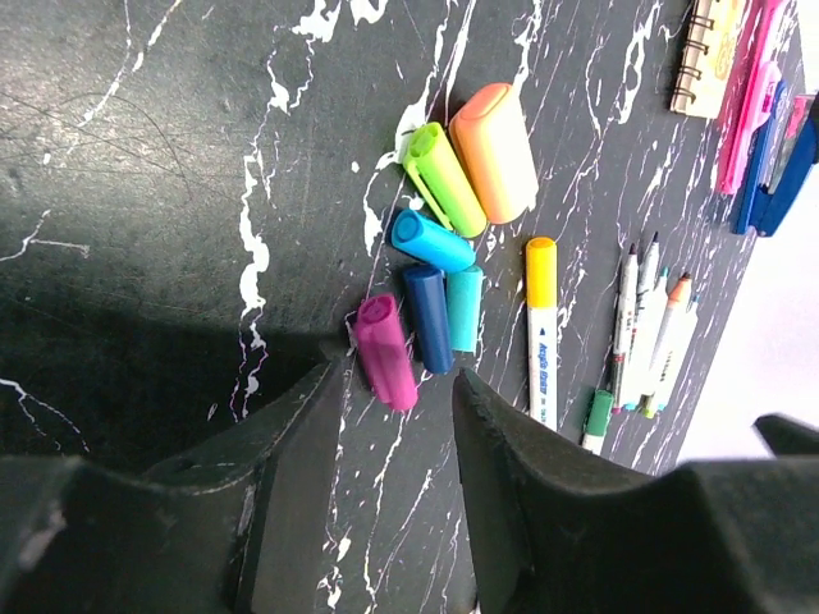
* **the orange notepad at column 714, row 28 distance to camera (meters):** 0.272
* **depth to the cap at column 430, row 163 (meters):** 0.143
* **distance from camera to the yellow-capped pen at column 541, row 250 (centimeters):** 20.9
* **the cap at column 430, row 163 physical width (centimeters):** 1.3
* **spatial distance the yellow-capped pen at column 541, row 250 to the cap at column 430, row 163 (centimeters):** 8.5
